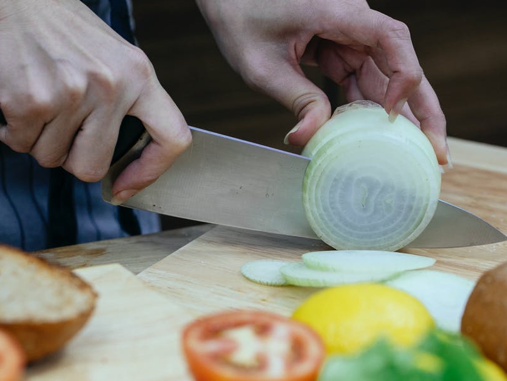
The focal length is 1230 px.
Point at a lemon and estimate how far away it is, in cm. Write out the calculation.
Pixel: (364, 317)
Endpoints: (293, 314), (432, 318)
Size in the image = √((432 - 293)² + (318 - 314)²) = 139 px
Real size ≈ 5.9 cm
Distance = focal length × real size / size in the image = 1230 × 5.9 / 139 = 52.2 cm
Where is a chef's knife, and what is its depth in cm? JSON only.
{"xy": [191, 175], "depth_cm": 72.8}
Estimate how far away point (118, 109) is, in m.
0.666
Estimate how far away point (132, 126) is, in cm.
68.7
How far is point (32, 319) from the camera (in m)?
0.480
